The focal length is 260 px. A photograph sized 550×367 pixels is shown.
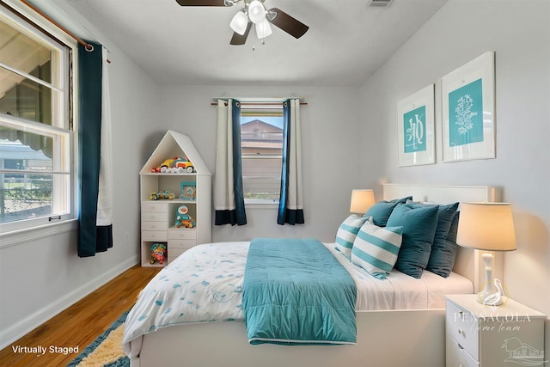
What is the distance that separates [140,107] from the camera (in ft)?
10.9

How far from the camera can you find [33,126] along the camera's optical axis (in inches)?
76.8

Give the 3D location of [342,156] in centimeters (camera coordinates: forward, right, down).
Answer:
(392, 103, -41)

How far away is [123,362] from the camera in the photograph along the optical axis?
1.58 meters

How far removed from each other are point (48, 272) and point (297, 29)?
2.72 metres

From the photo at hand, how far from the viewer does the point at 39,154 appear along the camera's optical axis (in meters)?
2.02

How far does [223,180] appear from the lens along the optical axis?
12.2 feet

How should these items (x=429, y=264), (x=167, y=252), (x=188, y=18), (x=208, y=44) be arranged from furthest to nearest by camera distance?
1. (x=167, y=252)
2. (x=208, y=44)
3. (x=188, y=18)
4. (x=429, y=264)

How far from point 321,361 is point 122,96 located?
3182mm

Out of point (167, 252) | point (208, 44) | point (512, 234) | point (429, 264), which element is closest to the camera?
point (512, 234)

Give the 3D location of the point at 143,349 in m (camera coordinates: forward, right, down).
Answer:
(1.46, -0.75, 0.94)

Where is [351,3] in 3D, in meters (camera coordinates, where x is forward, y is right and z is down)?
(2.05, 0.61, -1.44)

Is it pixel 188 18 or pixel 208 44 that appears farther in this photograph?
pixel 208 44

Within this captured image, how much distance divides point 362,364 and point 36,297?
235cm

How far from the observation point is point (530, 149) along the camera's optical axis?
1.39 metres

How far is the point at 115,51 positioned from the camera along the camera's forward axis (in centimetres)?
276

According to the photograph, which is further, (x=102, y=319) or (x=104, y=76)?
(x=104, y=76)

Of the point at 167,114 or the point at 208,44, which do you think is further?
the point at 167,114

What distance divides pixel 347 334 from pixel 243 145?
120 inches

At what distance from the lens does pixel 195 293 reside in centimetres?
150

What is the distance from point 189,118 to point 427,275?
350 centimetres

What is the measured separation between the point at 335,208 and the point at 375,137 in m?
1.18

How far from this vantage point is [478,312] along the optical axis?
51.3 inches
